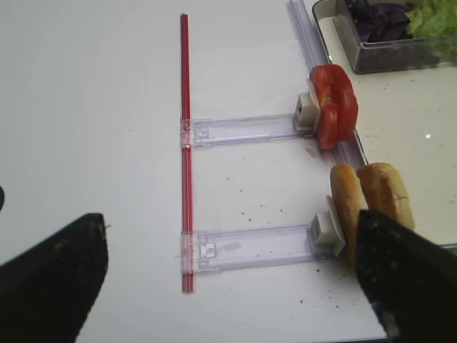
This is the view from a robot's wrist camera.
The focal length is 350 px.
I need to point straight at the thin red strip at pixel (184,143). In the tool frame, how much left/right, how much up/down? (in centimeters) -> Move the gripper 4.9 centimeters left and 6.3 centimeters down.
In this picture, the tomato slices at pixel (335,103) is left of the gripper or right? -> Right for the tomato slices at pixel (335,103).
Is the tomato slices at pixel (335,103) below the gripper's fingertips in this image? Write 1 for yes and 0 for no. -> 0.
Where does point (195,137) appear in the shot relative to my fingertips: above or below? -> Point (195,137) appears above the fingertips in the shot.
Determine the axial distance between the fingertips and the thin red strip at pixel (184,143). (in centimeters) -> 27.6 centimeters.
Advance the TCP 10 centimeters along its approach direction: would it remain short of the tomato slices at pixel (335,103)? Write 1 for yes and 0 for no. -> 1
